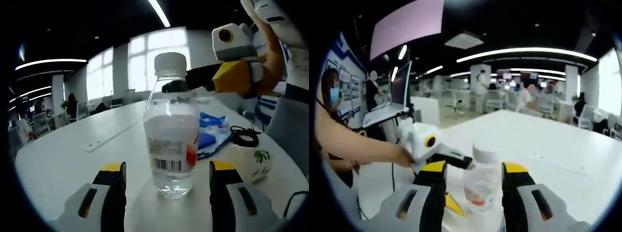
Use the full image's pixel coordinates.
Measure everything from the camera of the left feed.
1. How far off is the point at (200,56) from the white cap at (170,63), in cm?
249.5 cm.
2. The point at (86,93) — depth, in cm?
325.0 cm.
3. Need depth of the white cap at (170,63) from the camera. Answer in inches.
3.0 in.
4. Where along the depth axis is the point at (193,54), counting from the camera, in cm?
199.2 cm.
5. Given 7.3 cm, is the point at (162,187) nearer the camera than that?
No.
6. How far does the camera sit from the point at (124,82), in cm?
272.5 cm.
